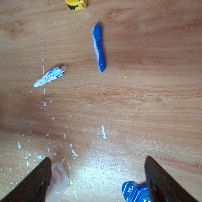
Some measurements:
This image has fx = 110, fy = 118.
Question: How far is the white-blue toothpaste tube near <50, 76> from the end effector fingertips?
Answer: 244 mm in a straight line.

